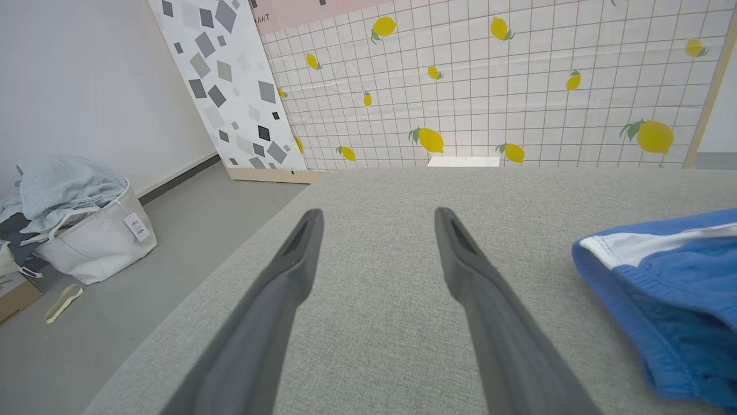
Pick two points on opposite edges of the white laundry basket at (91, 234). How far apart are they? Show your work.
Actual size: about 27.2 cm
Endpoints: (77, 209), (114, 274)
Size in the image = sqrt((114 - 77)^2 + (274 - 209)^2) = 75 px
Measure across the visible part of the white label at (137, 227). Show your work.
Actual size: about 10.9 cm
Endpoints: (128, 215), (145, 238)
Size in the image = sqrt((145 - 128)^2 + (238 - 215)^2) = 29 px
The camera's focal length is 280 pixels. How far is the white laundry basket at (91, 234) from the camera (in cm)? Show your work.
Distance from the camera = focal length * actual size / size in the image = 280 * 27.2 / 75 = 101.5 cm
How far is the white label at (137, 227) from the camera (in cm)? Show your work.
Distance from the camera = focal length * actual size / size in the image = 280 * 10.9 / 29 = 105.2 cm
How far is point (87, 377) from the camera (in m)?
0.693
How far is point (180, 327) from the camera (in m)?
0.300
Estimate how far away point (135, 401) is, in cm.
23.7
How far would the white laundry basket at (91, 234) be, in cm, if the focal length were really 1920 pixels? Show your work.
Distance from the camera = focal length * actual size / size in the image = 1920 * 27.2 / 75 = 696.3 cm
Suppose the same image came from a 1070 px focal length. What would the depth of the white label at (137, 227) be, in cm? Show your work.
Distance from the camera = focal length * actual size / size in the image = 1070 * 10.9 / 29 = 402.2 cm
